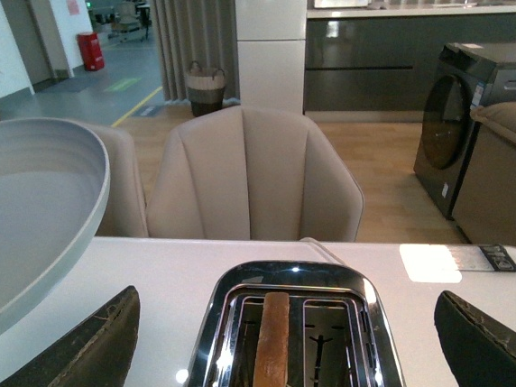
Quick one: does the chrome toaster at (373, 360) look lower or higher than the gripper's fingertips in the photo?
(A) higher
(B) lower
B
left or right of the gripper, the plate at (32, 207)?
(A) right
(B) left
B
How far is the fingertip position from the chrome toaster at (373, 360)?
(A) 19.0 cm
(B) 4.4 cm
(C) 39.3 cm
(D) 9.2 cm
A
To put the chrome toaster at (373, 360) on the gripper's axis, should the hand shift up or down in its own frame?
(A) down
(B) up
A
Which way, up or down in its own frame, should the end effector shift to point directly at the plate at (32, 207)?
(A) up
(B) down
B
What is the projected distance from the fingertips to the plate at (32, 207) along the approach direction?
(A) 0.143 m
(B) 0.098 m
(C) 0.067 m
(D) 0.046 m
A
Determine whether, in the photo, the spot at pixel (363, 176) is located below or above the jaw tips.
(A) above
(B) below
A
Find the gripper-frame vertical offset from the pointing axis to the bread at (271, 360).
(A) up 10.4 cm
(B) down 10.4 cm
B
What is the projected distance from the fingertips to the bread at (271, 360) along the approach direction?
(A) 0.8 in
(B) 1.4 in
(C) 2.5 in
C
